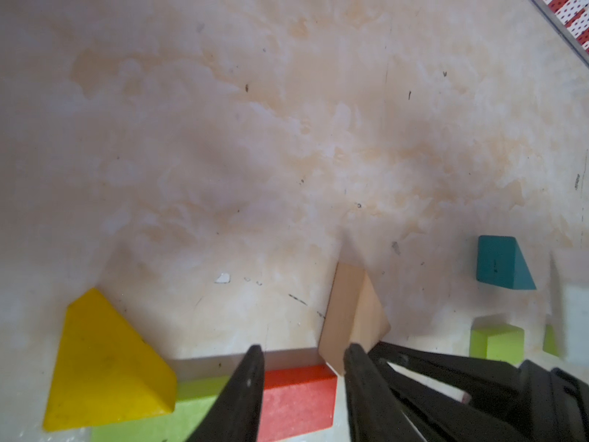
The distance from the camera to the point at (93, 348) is 9.4 cm.
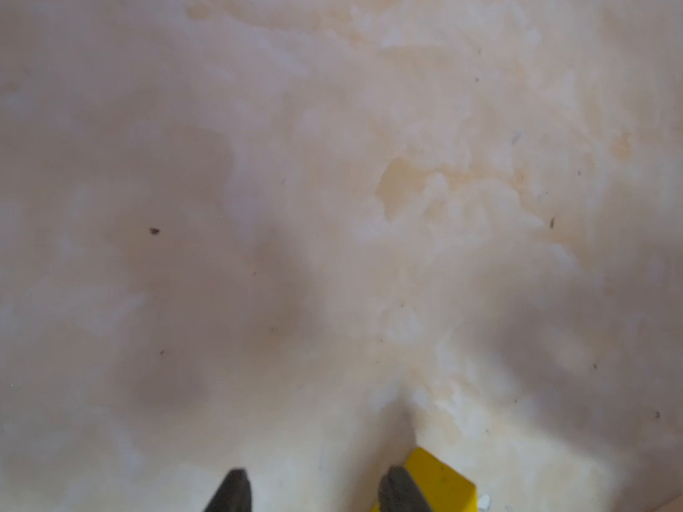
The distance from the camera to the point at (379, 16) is 14.0 cm.
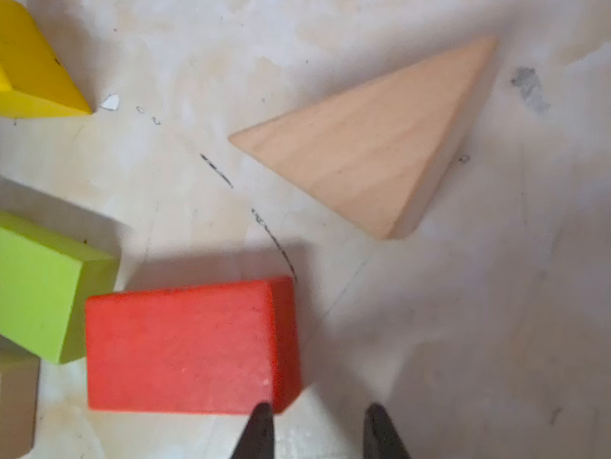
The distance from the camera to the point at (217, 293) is 10.7 cm.
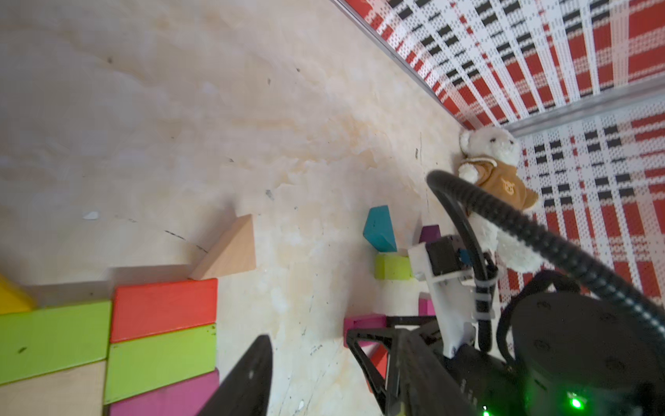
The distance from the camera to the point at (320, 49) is 33.4 cm.
